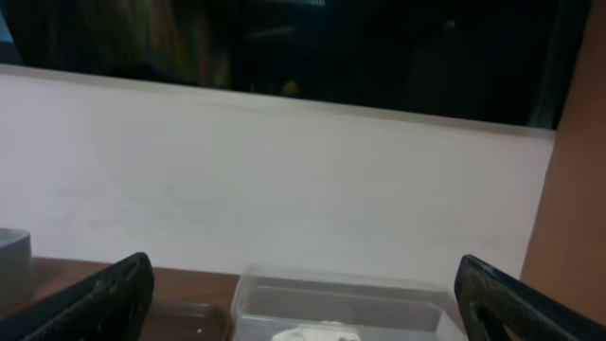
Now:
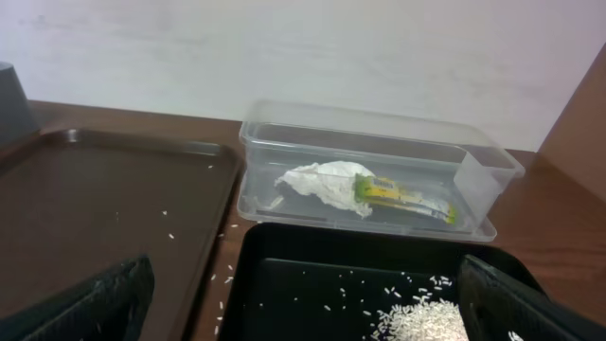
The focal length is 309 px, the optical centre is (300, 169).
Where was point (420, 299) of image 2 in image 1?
out of view
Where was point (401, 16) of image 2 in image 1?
[371, 186]
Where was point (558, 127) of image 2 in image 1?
[526, 275]
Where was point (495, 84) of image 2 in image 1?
[460, 238]
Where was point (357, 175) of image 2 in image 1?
[341, 339]
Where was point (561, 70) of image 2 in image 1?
[512, 225]
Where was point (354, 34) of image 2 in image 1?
[333, 200]
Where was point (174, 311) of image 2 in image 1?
out of view
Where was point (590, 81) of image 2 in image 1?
[539, 235]
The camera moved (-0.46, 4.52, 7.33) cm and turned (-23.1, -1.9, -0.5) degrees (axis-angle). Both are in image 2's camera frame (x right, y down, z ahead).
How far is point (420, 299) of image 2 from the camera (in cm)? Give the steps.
In image 1: out of view, so can't triangulate
Depth ≈ 28.9 cm
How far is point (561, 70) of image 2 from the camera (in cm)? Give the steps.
In image 1: (512, 225)
Lens distortion: small
Without the rotation = (512, 225) rotated by (23.1, 1.9, 0.5) degrees = (529, 100)
Disparity in x = 529 - 561 = -32 px
Pixels from centre = 529 - 300 = 229 px
Depth = (focal length · move right - pixels from centre · move ahead) / disparity = (309 · (-0.46) - 229 · 7.33) / (-32) = (-142.14 - 1678.57) / (-32) = -1820.71 / (-32) = 56.9 cm
